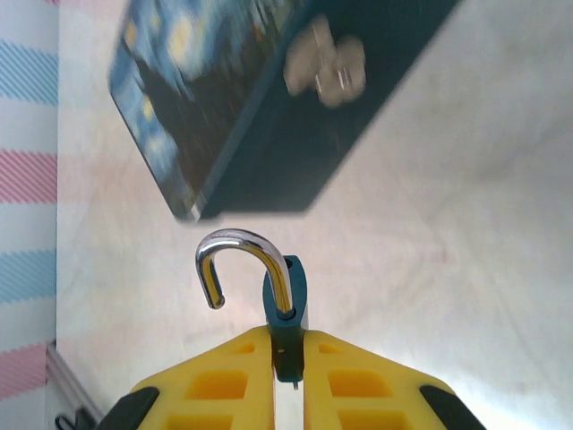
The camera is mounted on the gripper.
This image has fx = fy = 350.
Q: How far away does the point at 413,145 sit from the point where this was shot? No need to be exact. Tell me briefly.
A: Estimated at 6 inches.
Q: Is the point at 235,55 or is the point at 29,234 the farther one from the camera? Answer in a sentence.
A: The point at 29,234 is more distant.
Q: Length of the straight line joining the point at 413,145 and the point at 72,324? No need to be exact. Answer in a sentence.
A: They're about 22 inches apart.
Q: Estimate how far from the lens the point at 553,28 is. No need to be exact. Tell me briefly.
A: Roughly 5 inches.
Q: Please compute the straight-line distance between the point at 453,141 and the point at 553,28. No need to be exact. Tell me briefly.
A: Best guess: 2 inches.
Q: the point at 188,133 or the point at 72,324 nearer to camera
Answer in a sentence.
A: The point at 188,133 is nearer.
